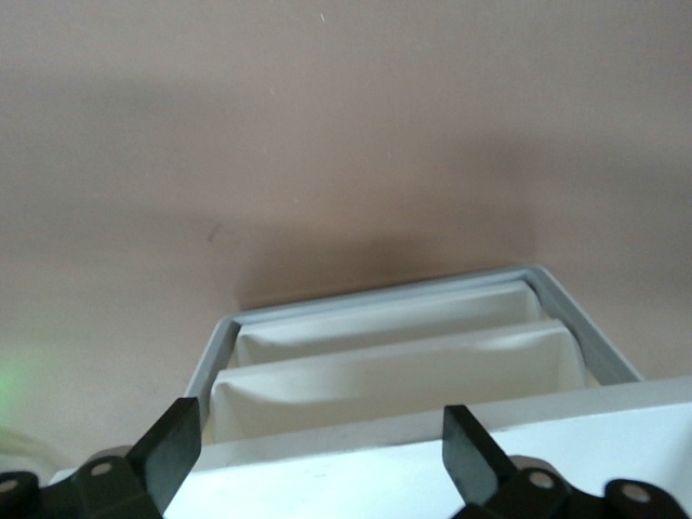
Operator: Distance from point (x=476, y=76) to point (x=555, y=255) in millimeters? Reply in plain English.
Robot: A straight line from point (x=555, y=255) to point (x=476, y=76) would be 165 mm long.
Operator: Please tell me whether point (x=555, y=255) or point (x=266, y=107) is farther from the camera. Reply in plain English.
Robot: Of point (x=555, y=255) and point (x=266, y=107), the camera is farther from point (x=555, y=255).
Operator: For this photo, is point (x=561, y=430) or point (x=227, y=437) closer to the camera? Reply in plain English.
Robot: In the comparison between point (x=561, y=430) and point (x=227, y=437), the closer to the camera is point (x=561, y=430).
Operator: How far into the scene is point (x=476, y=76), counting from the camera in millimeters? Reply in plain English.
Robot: The camera is separated from point (x=476, y=76) by 289 mm.
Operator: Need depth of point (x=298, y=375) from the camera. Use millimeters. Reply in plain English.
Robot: Point (x=298, y=375) is at a depth of 305 mm.
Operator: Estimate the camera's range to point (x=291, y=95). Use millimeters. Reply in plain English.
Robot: As far as I can tell, point (x=291, y=95) is 297 mm from the camera.
